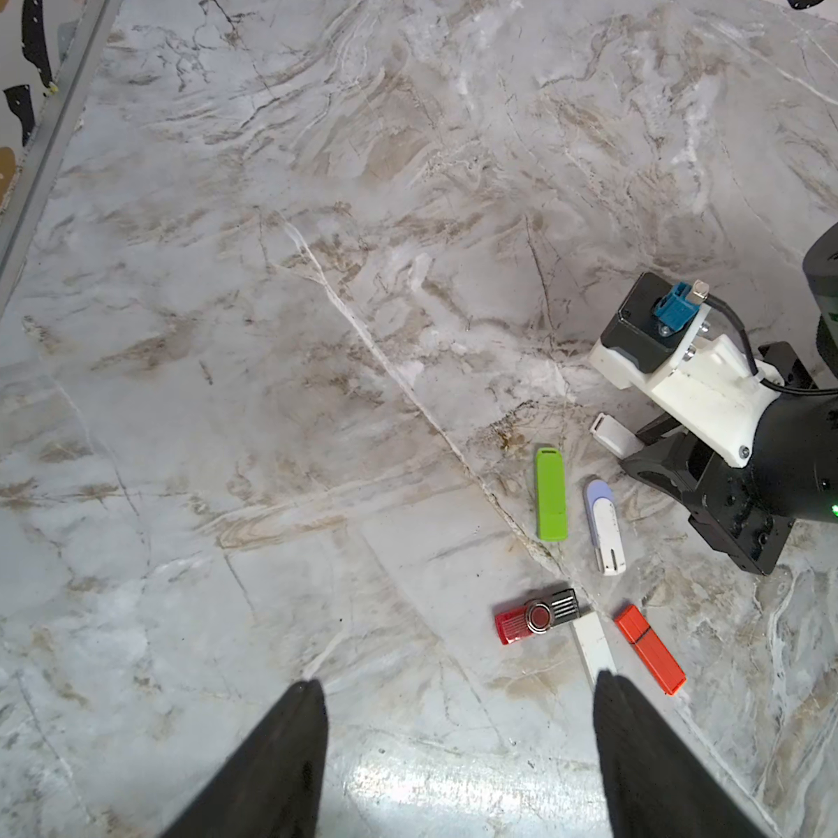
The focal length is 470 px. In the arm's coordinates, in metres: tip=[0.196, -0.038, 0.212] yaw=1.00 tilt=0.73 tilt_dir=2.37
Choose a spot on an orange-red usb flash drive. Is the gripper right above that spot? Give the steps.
Orange-red usb flash drive: at (630, 621)
Going straight down, the gripper lands at: (405, 606)
Gap right in the picture ≈ 0.144 m
Gap up in the picture ≈ -0.010 m
Picture right, in the arm's axes = (cos(yaw), sin(yaw)) = (cos(1.00), sin(1.00)) = (0.540, 0.841)
Picture up, in the arm's axes = (-sin(yaw), cos(yaw)) = (-0.841, 0.540)
Move = gap right × picture right + gap up × picture up = 0.144 × (0.540, 0.841) + (-0.010) × (-0.841, 0.540) = (0.086, 0.116) m
Goal = tip + move = (0.196, -0.038) + (0.086, 0.116) = (0.282, 0.078) m
Length of the move = √(0.086² + 0.116²) = 0.144 m
Lined up (within 0.02 m)? 0.144 ≥ 0.02, so no
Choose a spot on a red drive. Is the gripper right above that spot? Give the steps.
Red drive: at (556, 609)
Going straight down, the gripper lands at: (405, 606)
Gap right in the picture ≈ 0.093 m
Gap up in the picture ≈ -0.002 m
Picture right, in the arm's axes = (cos(yaw), sin(yaw)) = (cos(1.00), sin(1.00)) = (0.540, 0.841)
Picture up, in the arm's axes = (-sin(yaw), cos(yaw)) = (-0.841, 0.540)
Move = gap right × picture right + gap up × picture up = 0.093 × (0.540, 0.841) + (-0.002) × (-0.841, 0.540) = (0.052, 0.077) m
Goal = tip + move = (0.196, -0.038) + (0.052, 0.077) = (0.248, 0.039) m
Length of the move = √(0.052² + 0.077²) = 0.093 m
Lined up (within 0.02 m)? 0.093 ≥ 0.02, so no
